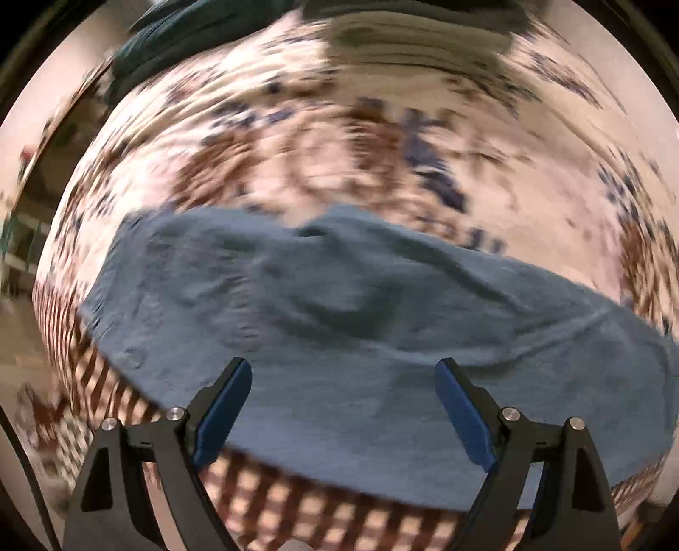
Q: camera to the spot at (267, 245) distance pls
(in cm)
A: Roughly 21 cm from the viewpoint.
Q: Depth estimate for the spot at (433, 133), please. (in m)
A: Looks like 0.26 m.
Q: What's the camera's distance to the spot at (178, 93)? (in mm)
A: Close to 359 mm.
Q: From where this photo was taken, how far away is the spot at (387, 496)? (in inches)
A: That's 6 in.
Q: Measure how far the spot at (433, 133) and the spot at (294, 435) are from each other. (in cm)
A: Straight line: 35 cm.
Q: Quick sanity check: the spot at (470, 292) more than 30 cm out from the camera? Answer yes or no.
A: No.
